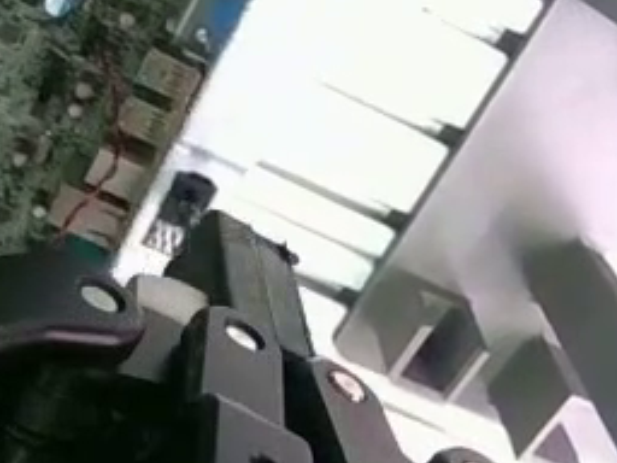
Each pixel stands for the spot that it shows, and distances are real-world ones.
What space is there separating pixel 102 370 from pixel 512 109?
0.288 m

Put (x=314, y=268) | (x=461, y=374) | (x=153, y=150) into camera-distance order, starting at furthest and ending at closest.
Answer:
1. (x=314, y=268)
2. (x=461, y=374)
3. (x=153, y=150)

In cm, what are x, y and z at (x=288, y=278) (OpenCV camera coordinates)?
(-0.4, 0.8, 15.9)

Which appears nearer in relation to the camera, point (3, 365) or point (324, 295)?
point (3, 365)

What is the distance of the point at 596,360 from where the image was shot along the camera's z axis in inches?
14.03

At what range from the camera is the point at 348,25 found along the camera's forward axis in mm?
359

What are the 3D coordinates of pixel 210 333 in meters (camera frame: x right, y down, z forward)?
(-0.012, 0.013, 0.120)

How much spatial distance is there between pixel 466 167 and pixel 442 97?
1.13 inches

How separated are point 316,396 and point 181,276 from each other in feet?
0.136

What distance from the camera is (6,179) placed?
35.1 centimetres

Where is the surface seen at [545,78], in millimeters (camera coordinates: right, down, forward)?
(85, -55, 369)

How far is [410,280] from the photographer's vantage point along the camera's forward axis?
40.2cm

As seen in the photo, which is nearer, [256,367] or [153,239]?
[256,367]

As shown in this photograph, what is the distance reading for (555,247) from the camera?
0.400 meters

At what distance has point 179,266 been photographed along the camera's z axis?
0.161m

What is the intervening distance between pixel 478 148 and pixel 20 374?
29.6 cm

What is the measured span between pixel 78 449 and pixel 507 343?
33.1cm

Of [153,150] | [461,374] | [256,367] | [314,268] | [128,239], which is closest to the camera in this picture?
[256,367]

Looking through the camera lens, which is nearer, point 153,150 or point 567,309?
point 153,150

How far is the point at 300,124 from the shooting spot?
37.3 centimetres

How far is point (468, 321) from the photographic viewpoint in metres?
0.388

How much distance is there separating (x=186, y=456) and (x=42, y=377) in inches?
0.85

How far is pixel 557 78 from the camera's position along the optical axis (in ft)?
1.213
